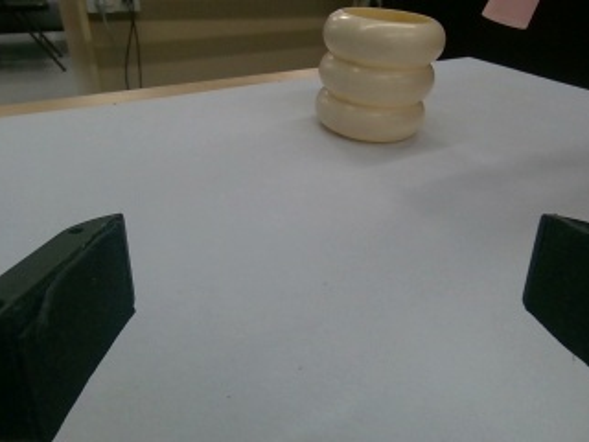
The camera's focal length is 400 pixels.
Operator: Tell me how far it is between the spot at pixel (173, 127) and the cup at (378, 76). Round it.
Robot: Approx. 0.18 meters
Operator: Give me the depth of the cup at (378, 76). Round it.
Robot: Approx. 0.33 meters
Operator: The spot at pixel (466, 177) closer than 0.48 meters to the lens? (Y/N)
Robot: Y
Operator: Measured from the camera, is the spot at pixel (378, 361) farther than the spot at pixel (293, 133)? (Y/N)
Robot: N
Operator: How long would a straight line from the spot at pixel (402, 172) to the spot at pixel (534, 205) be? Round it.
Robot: Approx. 0.10 meters
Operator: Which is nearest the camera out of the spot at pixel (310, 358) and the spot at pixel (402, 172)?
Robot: The spot at pixel (310, 358)
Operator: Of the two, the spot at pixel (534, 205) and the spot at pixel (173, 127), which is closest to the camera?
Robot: The spot at pixel (534, 205)
